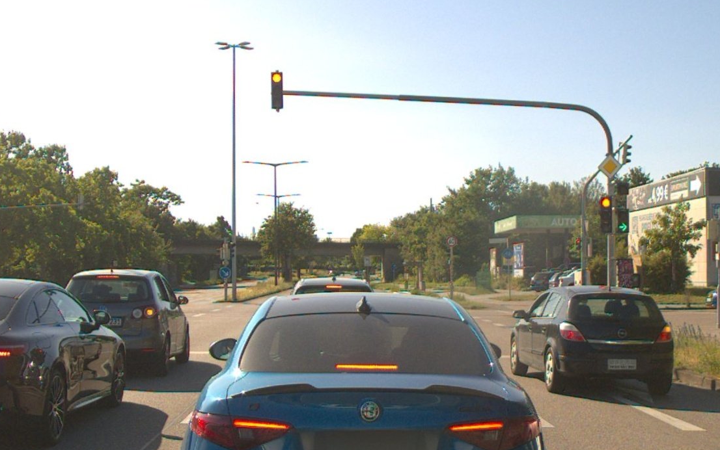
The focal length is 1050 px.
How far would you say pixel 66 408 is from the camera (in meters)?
9.58

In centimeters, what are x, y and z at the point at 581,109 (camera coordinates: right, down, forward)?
(523, -261, 2502)

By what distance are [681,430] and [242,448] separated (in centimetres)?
747

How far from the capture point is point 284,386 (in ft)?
15.2

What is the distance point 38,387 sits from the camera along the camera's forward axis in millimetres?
8681

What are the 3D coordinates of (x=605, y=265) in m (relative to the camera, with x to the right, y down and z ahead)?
(14.63, 2.31, 62.55)

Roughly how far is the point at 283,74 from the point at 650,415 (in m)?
14.4

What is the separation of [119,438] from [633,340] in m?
7.33

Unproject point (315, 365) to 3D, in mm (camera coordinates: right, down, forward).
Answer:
(-198, 593, 4612)

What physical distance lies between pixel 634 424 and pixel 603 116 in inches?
575

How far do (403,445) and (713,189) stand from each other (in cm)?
5429

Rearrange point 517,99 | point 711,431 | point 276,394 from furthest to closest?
1. point 517,99
2. point 711,431
3. point 276,394

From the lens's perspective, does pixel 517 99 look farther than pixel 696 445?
Yes

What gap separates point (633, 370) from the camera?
14.0m

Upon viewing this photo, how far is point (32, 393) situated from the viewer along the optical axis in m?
8.83

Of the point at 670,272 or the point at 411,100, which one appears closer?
the point at 411,100

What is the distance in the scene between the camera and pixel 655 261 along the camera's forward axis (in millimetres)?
54862

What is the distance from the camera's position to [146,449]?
9.22 meters

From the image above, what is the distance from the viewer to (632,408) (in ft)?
41.8

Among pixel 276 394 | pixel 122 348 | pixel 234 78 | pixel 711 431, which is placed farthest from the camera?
pixel 234 78

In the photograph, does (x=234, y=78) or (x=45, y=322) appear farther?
(x=234, y=78)

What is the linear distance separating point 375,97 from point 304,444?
67.7 ft

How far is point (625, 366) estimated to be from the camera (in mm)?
13890
